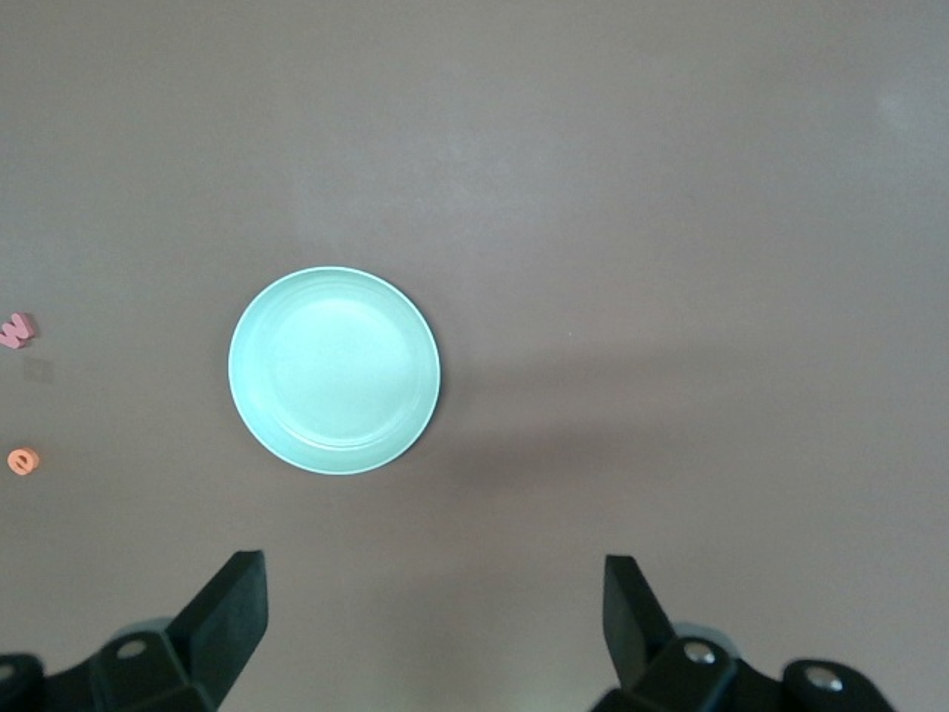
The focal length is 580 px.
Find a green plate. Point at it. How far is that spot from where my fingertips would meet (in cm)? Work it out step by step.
Where the fingertips would meet: pixel (440, 567), depth ≈ 16.4 cm
Green plate: pixel (334, 371), depth ≈ 55.6 cm
Forward = object depth - fingertip depth = 55.6 - 16.4 = 39.2 cm
Right of the fingertips ≈ -12.9 cm
Down from the fingertips ≈ -4.7 cm
Straight-line distance = √(forward² + right² + down²) = √(39.2² + (-12.9)² + (-4.7)²) = 41.5 cm
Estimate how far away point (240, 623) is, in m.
0.134
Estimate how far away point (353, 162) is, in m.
0.528
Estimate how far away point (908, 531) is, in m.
0.574
